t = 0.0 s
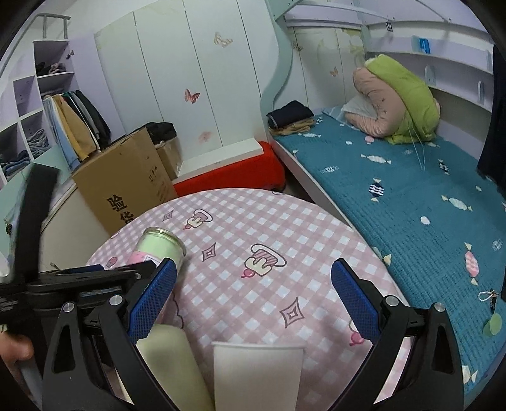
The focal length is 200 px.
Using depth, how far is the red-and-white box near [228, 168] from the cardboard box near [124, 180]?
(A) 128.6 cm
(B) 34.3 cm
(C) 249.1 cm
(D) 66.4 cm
D
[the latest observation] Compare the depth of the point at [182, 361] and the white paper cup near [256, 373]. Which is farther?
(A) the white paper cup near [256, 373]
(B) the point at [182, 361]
B
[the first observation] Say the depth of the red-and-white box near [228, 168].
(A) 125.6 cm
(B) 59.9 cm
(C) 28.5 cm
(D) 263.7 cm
A
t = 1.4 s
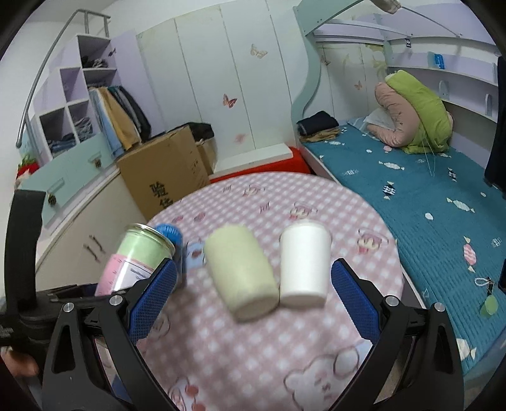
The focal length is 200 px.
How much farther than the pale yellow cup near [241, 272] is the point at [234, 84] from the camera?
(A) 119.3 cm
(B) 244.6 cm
A
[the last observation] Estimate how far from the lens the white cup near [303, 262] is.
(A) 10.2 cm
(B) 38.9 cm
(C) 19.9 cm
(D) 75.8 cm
C
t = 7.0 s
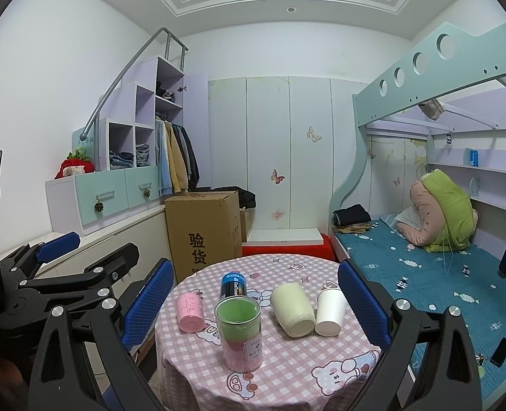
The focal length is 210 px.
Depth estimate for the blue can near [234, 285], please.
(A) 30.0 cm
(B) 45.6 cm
B
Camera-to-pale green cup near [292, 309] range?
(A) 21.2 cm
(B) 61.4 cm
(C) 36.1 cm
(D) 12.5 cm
C
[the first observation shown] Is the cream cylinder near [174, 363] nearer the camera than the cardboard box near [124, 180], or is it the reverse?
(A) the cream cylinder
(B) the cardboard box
A
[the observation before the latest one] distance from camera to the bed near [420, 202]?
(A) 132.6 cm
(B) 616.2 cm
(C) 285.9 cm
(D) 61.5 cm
D
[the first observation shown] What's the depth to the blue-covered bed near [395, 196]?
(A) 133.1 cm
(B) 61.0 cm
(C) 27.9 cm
B
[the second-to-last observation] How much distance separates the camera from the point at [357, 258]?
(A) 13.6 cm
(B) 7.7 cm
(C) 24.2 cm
C
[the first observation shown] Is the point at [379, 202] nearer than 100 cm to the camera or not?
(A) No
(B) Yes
B
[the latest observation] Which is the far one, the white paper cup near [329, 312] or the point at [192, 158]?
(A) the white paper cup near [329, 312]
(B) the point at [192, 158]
B
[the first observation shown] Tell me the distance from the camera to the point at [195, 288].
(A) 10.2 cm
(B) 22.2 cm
B
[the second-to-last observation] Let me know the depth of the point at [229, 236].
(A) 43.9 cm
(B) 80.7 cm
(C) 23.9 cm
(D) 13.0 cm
C
